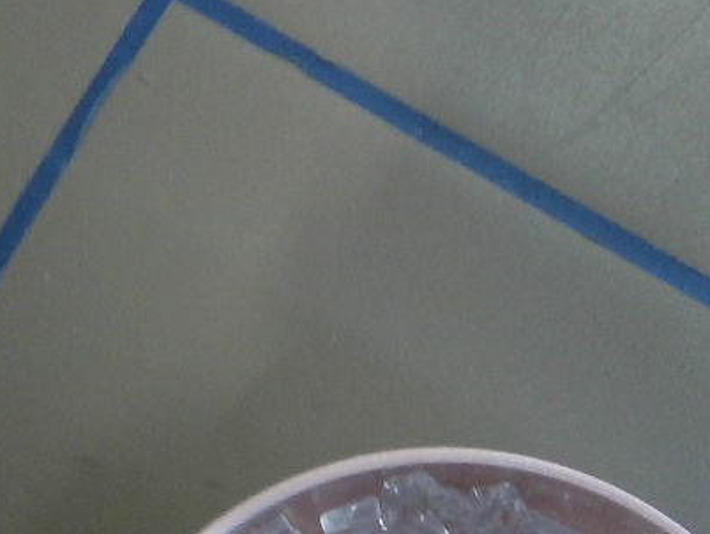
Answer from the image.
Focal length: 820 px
the surface at (629, 195) z distance from camera:
12.3 inches.
real distance the surface at (334, 175) to the surface at (629, 195):
4.4 inches.
point-to-point distance the surface at (414, 432)–the surface at (664, 142):
5.7 inches.
depth reading for the surface at (334, 175):
12.4 inches.
distance between the surface at (475, 248) and the surface at (295, 446):
4.0 inches.
